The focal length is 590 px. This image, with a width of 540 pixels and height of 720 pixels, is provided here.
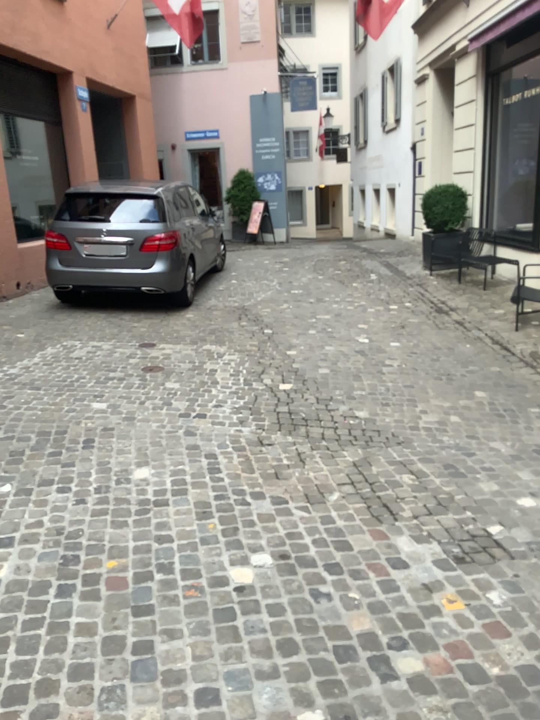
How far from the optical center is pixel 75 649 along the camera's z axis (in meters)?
2.05

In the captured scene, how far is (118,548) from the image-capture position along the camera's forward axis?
2.64 meters

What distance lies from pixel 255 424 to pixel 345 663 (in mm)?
2129

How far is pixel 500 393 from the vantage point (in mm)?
4863

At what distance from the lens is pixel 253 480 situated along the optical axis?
334 centimetres

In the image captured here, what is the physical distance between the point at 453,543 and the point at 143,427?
210 cm

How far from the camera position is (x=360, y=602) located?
2.39 metres

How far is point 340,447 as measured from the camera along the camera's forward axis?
3822mm

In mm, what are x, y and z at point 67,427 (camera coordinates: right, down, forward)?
(-1337, 501, 3916)

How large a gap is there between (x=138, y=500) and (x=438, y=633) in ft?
5.18

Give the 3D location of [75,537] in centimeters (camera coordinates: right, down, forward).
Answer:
(-89, 85, 271)

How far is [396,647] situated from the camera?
217 centimetres

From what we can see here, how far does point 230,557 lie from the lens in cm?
262

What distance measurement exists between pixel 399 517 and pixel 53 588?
167 centimetres

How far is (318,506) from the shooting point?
10.2ft

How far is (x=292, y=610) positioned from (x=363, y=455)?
5.02 ft

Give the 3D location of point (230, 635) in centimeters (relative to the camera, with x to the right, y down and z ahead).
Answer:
(-14, 104, 216)

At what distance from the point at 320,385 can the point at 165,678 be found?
3112 millimetres
